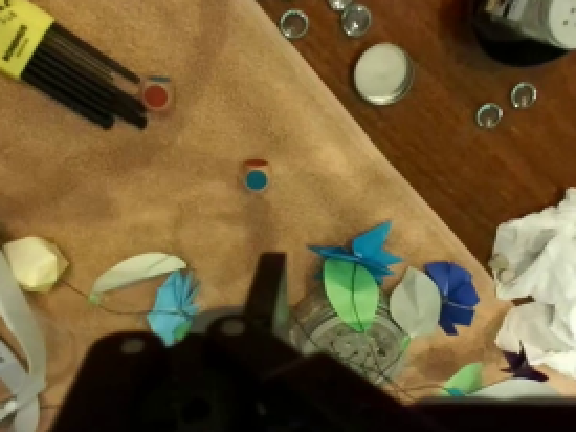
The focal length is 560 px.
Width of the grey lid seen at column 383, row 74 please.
About 45mm.
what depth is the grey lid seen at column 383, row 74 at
About 412mm.
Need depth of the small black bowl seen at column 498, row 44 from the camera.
About 383mm.
